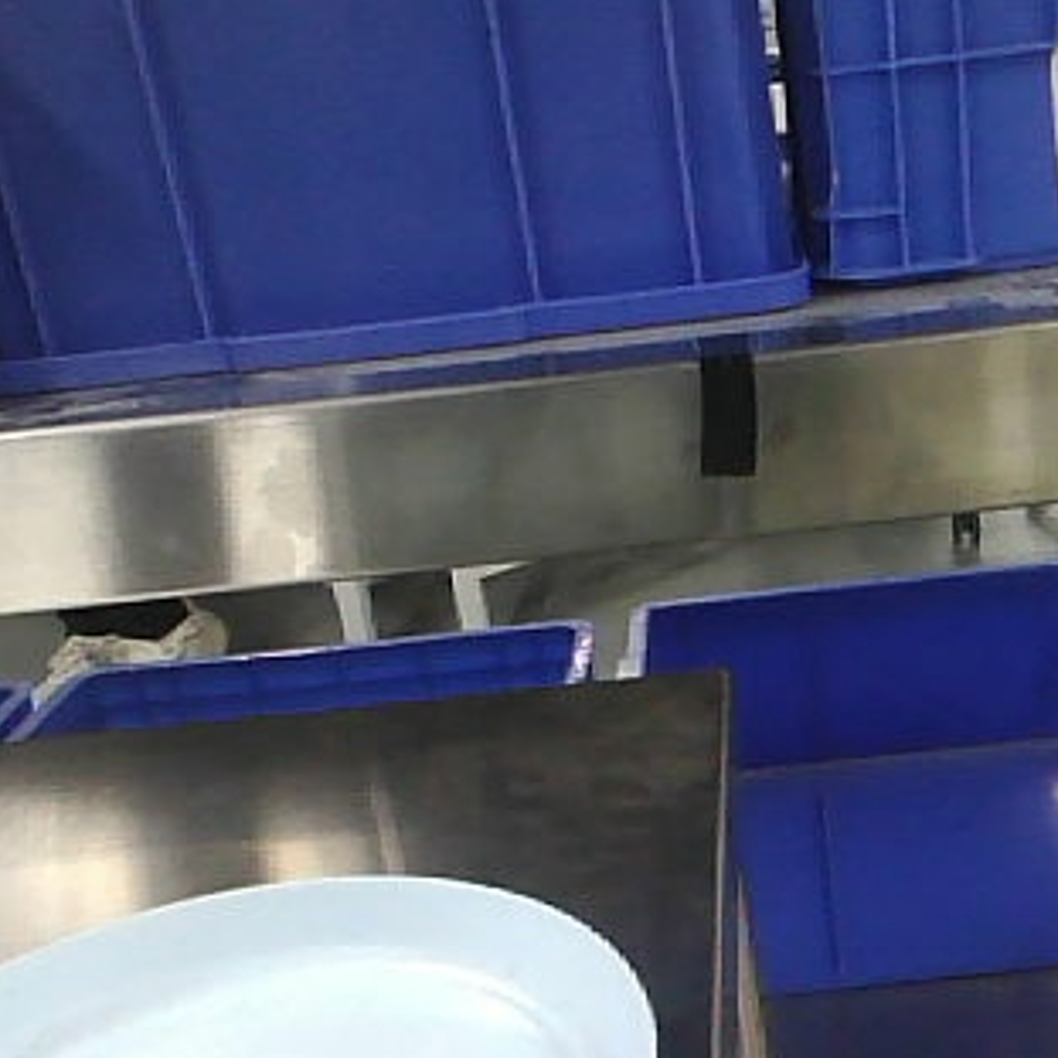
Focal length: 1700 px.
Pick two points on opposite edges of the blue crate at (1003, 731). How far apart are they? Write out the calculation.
Physical size ≈ 29.1 cm
Endpoints: (987, 573), (1029, 969)
Size in the image = sqrt((1029 - 987)^2 + (969 - 573)^2) = 398 px
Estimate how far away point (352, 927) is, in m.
0.405
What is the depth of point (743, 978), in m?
0.446
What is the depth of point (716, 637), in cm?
122.9
